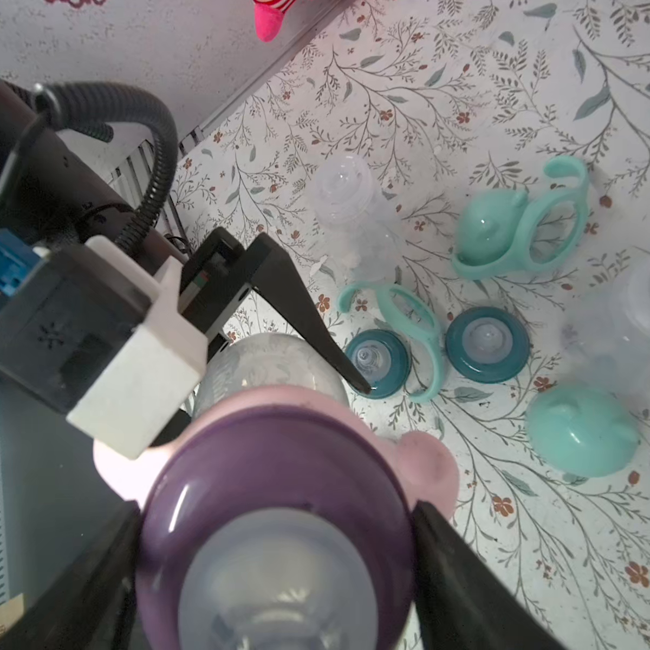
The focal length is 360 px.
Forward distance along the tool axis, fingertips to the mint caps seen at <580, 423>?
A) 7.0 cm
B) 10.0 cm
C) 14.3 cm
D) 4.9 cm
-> C)
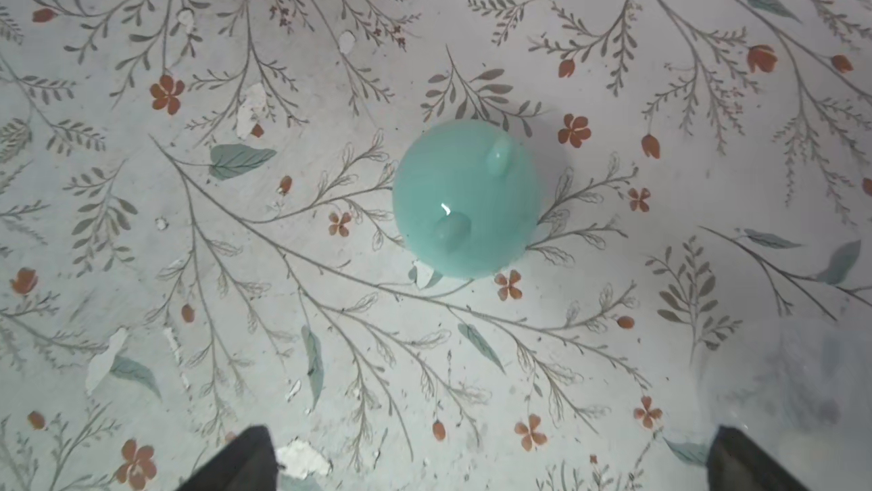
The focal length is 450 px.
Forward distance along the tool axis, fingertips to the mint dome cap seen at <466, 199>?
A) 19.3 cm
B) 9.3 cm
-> B)
